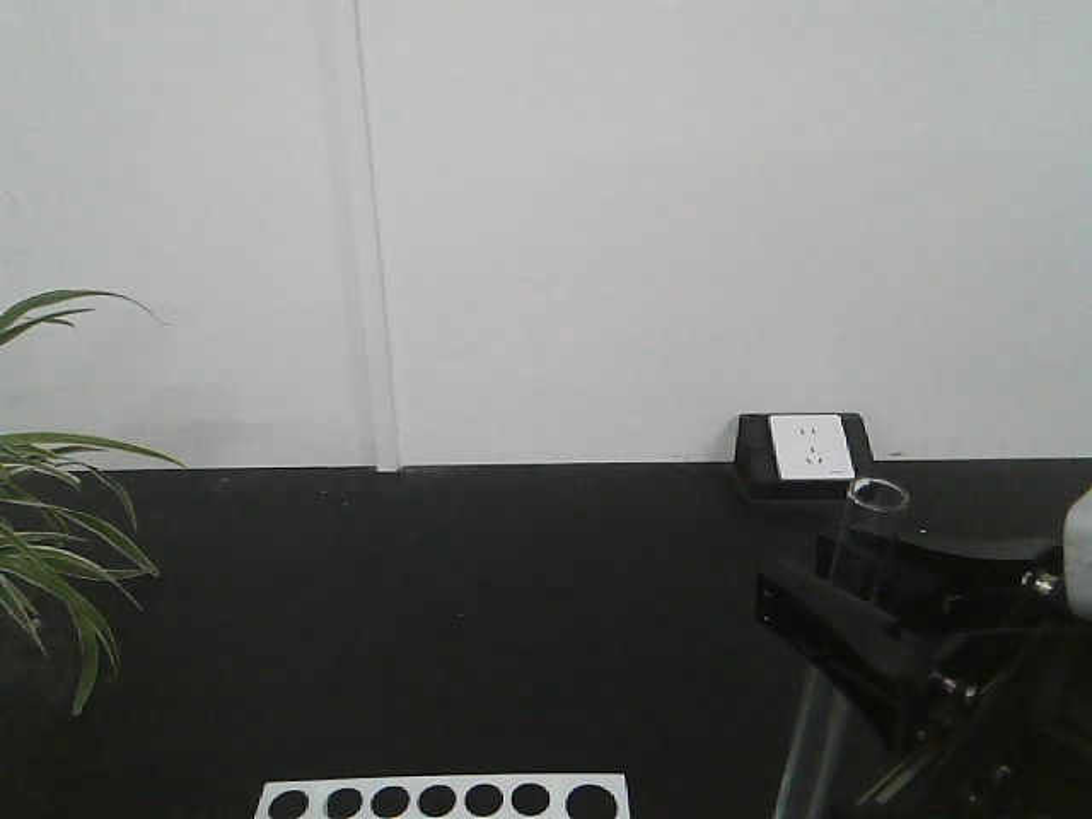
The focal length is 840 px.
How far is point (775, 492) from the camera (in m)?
0.97
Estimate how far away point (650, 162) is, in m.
0.90
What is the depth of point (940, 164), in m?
0.92
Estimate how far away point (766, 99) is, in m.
0.88
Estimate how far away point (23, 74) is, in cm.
84.9
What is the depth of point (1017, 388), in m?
1.02
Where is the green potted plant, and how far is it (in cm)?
(60, 553), 65.4 cm
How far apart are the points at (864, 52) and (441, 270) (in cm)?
50.1
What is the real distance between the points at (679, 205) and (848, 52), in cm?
22.6
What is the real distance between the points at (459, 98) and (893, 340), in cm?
57.4
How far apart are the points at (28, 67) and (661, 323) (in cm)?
71.3
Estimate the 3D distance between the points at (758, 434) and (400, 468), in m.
0.44
